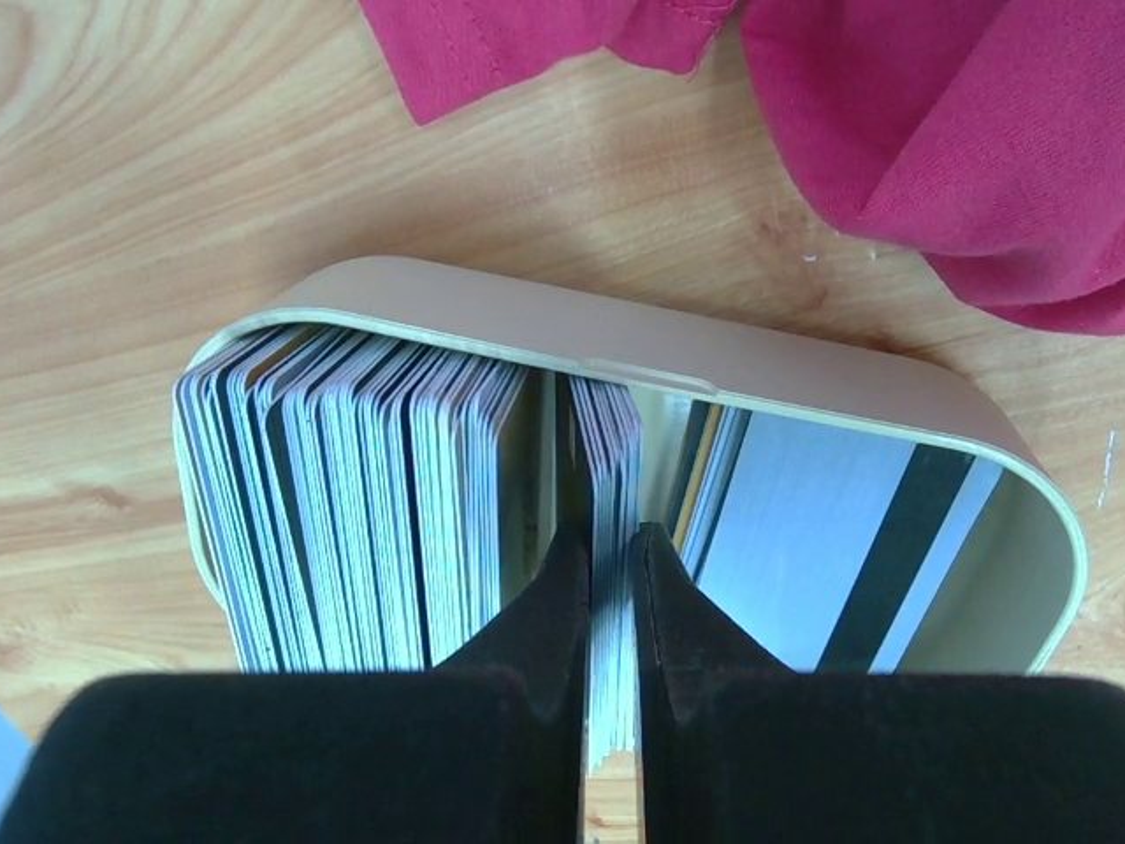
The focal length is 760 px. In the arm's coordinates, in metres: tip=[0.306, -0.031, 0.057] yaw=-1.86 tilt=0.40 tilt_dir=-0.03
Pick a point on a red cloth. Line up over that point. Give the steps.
Red cloth: pixel (1097, 148)
Going straight down, the gripper lands at: (639, 453)
Offset right in the picture ≈ 0.060 m
Offset up in the picture ≈ 0.074 m
Picture right, in the arm's axes = (cos(yaw), sin(yaw)) = (cos(-1.86), sin(-1.86)) = (-0.285, -0.958)
Picture up, in the arm's axes = (-sin(yaw), cos(yaw)) = (0.958, -0.285)
Move = offset right × picture right + offset up × picture up = 0.060 × (-0.285, -0.958) + 0.074 × (0.958, -0.285) = (0.054, -0.079) m
Target = tip + move = (0.306, -0.031) + (0.054, -0.079) = (0.360, -0.110) m
Length of the move = √(0.054² + (-0.079)²) = 0.096 m
Lined up already (within 0.02 m)? 0.096 ≥ 0.02, so no
